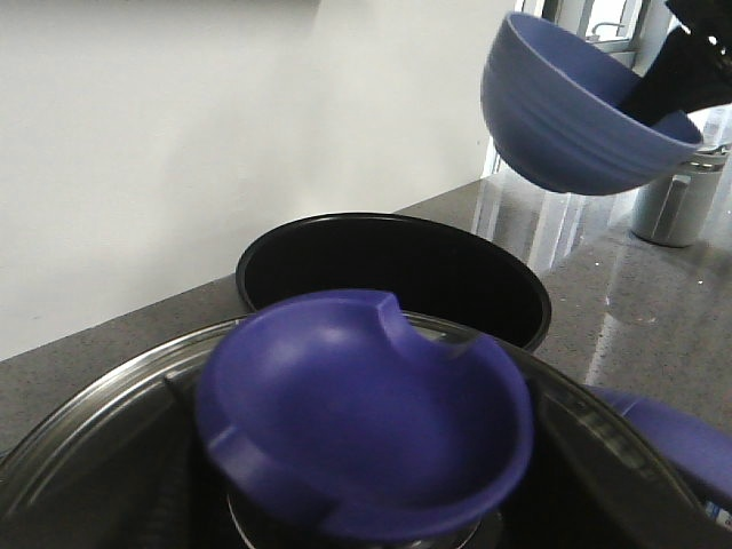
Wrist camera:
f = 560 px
Could you tell me whether the blue bowl at pixel (553, 90) would fit into a gap 3 inches wide? Reply YES or NO.
Answer:
NO.
So how far away from us is the blue bowl at pixel (553, 90) in this picture (inches)? No need to be exact. Tell me briefly.
Answer:
Around 12 inches.
